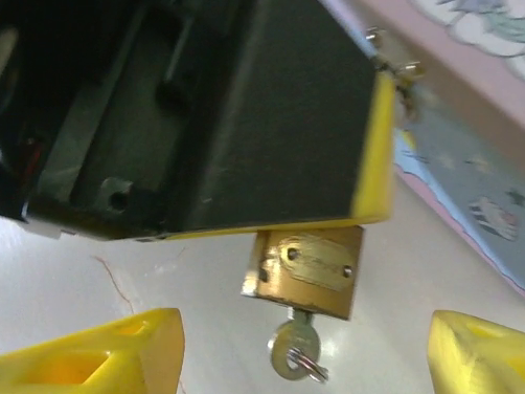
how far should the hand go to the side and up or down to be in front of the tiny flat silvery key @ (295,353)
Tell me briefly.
0.3 centimetres left and 1.1 centimetres down should do it.
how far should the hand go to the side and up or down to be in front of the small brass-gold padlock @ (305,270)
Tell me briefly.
0.0 centimetres left and 0.9 centimetres up should do it.
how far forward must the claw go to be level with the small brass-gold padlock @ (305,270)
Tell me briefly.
1.0 centimetres ahead.
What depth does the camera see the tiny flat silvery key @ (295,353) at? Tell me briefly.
Roughly 10.2 centimetres from the viewpoint.
